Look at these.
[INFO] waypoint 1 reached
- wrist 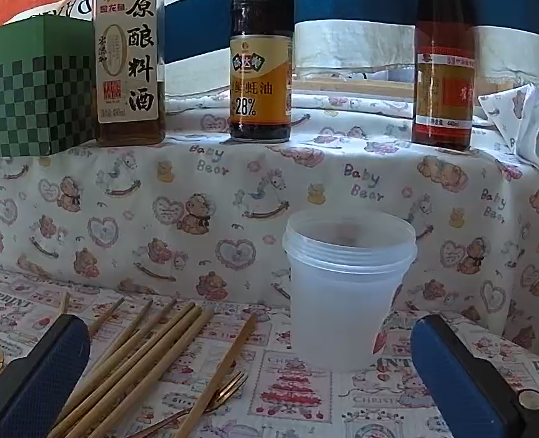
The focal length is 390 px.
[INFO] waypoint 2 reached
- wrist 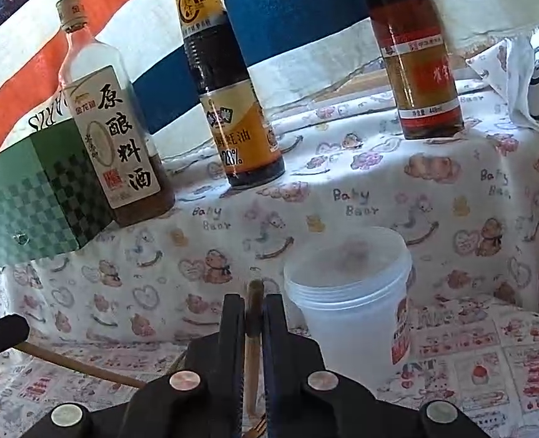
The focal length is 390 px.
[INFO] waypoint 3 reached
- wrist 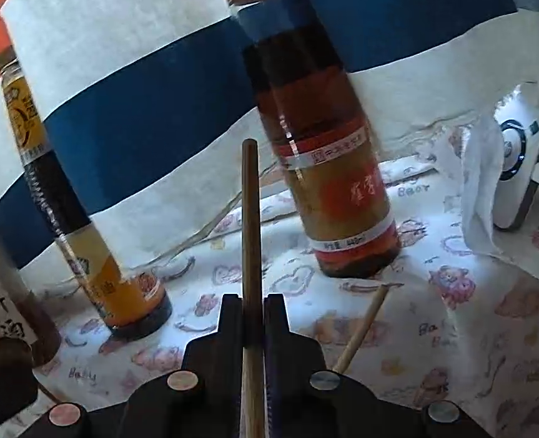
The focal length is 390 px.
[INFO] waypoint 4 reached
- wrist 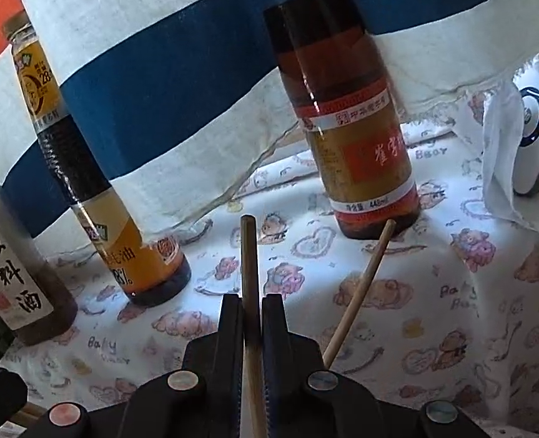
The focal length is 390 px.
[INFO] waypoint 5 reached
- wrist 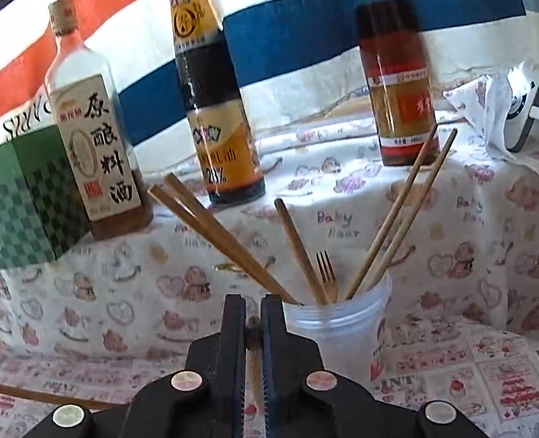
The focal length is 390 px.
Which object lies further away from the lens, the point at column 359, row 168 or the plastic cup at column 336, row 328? the point at column 359, row 168
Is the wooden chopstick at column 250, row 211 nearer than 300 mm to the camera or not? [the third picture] yes
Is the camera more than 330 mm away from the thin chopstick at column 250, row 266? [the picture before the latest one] no
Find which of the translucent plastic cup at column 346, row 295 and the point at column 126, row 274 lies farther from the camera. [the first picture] the point at column 126, row 274
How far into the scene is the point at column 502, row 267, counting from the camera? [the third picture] 201 mm
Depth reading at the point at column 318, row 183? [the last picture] 365 mm
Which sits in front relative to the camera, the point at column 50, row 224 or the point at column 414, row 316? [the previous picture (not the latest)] the point at column 414, row 316
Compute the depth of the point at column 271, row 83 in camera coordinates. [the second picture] 300 mm
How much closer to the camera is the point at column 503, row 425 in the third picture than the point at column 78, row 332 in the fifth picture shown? 143 mm
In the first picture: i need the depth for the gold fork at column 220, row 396 236 mm
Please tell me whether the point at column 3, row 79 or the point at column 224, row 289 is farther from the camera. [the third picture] the point at column 224, row 289
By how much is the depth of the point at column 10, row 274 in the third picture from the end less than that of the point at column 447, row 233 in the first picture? 47 mm
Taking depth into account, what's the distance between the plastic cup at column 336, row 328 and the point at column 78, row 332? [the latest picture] 309 mm
